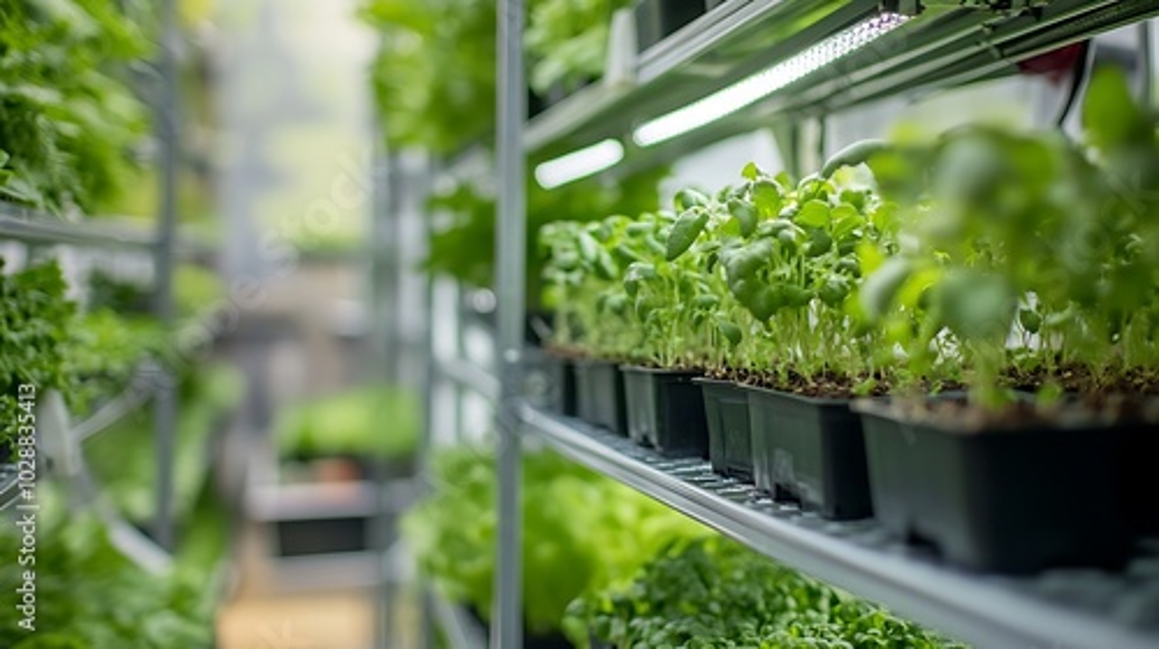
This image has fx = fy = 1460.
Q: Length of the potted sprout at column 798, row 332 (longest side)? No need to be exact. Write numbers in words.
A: Twenty-one centimetres.
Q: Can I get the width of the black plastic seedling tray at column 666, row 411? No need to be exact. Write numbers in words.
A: Eight centimetres.
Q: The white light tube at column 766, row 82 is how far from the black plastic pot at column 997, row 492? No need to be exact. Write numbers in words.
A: Forty-five centimetres.
